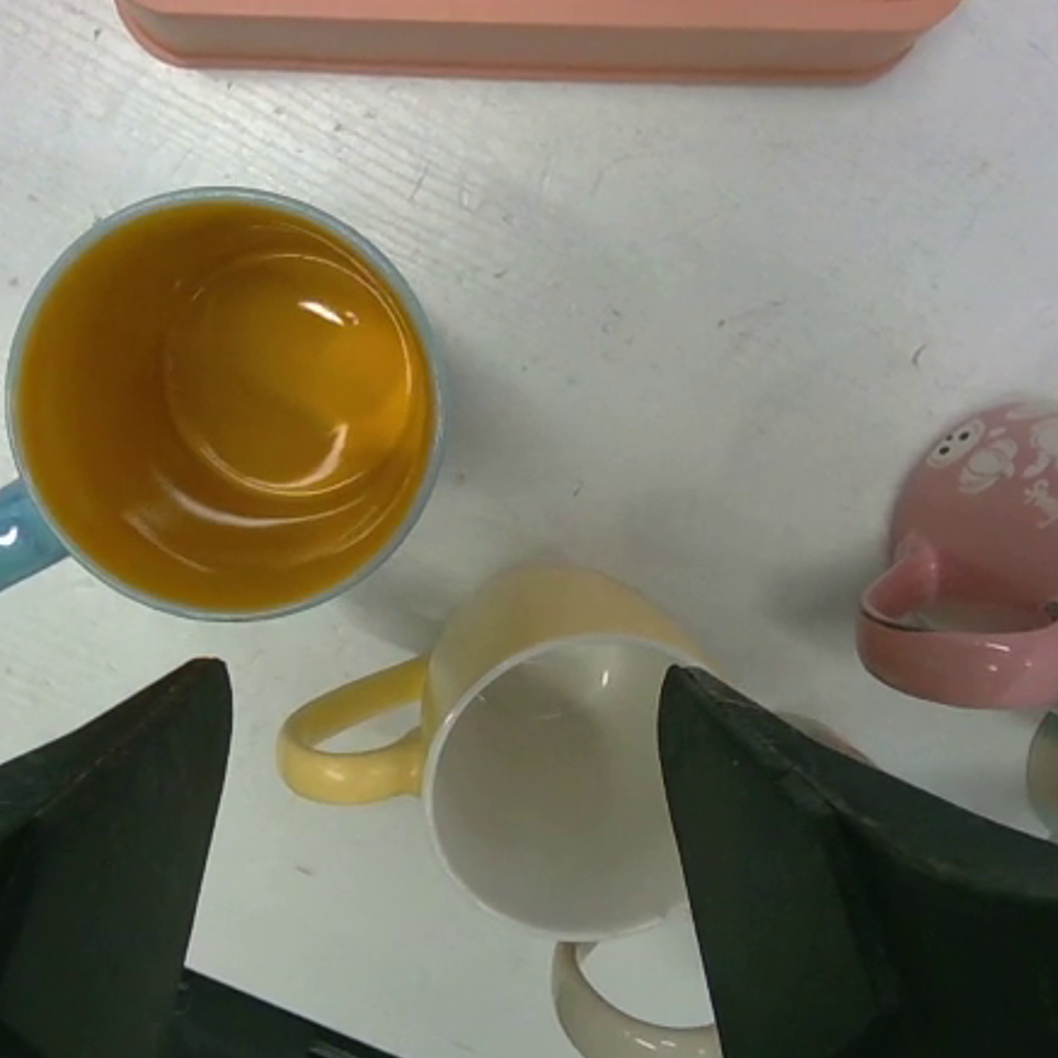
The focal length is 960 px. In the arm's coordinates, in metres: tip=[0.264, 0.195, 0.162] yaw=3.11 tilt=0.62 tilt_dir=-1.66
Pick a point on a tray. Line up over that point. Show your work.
Tray: at (824, 32)
Where the gripper would land: (428, 493)
Offset right in the image: about 0.102 m
Offset up in the image: about 0.128 m
Image right, in the arm's axes = (cos(yaw), sin(yaw)) = (cos(3.11), sin(3.11)) = (-1.000, 0.032)
Image up, in the arm's axes = (-sin(yaw), cos(yaw)) = (-0.032, -1.000)
Move = offset right * image right + offset up * image up = 0.102 * (-1.000, 0.032) + 0.128 * (-0.032, -1.000) = (-0.106, -0.125) m
New position = tip + move = (0.264, 0.195) + (-0.106, -0.125) = (0.158, 0.070) m
Length of the move = sqrt((-0.106)^2 + (-0.125)^2) = 0.164 m
Already lined up (within 0.02 m)? 0.164 >= 0.02, so no
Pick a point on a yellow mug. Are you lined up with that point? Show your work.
Yellow mug: at (529, 759)
Where the gripper would land: (428, 493)
Offset right in the image: about 0.032 m
Offset up in the image: about -0.080 m
Image right, in the arm's axes = (cos(yaw), sin(yaw)) = (cos(3.11), sin(3.11)) = (-1.000, 0.032)
Image up, in the arm's axes = (-sin(yaw), cos(yaw)) = (-0.032, -1.000)
Move = offset right * image right + offset up * image up = 0.032 * (-1.000, 0.032) + (-0.080) * (-0.032, -1.000) = (-0.029, 0.081) m
New position = tip + move = (0.264, 0.195) + (-0.029, 0.081) = (0.235, 0.276) m
Length of the move = sqrt((-0.029)^2 + 0.081^2) = 0.086 m
Lined up (within 0.02 m)? 0.086 >= 0.02, so no
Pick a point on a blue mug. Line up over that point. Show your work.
Blue mug: at (228, 400)
Where the gripper would land: (428, 493)
Offset right in the image: about -0.061 m
Offset up in the image: about 0.029 m
Image right, in the arm's axes = (cos(yaw), sin(yaw)) = (cos(3.11), sin(3.11)) = (-1.000, 0.032)
Image up, in the arm's axes = (-sin(yaw), cos(yaw)) = (-0.032, -1.000)
Move = offset right * image right + offset up * image up = -0.061 * (-1.000, 0.032) + 0.029 * (-0.032, -1.000) = (0.060, -0.031) m
New position = tip + move = (0.264, 0.195) + (0.060, -0.031) = (0.324, 0.164) m
Length of the move = sqrt(0.060^2 + (-0.031)^2) = 0.068 m
Already lined up (within 0.02 m)? 0.068 >= 0.02, so no
